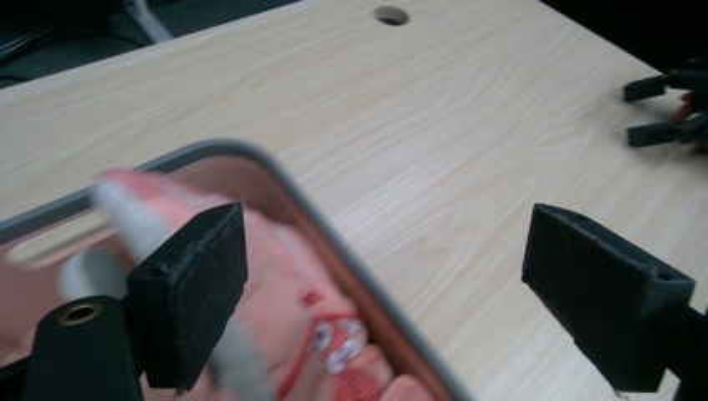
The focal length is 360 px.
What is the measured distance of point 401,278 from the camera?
27.8cm

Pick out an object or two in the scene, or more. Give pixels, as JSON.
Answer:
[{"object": "pink cloth", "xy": [284, 276]}]

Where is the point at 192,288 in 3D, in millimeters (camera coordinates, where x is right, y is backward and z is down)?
(-31, -69, 17)

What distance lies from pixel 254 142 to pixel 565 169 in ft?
1.019

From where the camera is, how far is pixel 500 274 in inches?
11.45

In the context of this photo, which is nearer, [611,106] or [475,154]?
[475,154]

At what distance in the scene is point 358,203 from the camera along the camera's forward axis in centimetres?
31.1

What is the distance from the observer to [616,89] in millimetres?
462

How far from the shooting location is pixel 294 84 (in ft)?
1.259

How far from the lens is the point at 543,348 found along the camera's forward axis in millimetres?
262

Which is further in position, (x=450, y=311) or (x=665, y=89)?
(x=665, y=89)

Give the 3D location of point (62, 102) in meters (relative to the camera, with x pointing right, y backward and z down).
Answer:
(-0.266, -0.329, -0.089)

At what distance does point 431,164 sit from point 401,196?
0.052 m

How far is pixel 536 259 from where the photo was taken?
0.302 ft

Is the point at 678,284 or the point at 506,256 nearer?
the point at 678,284

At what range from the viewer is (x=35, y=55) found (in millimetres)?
1271

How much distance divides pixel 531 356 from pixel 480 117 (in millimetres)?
245

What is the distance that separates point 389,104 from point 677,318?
345 millimetres
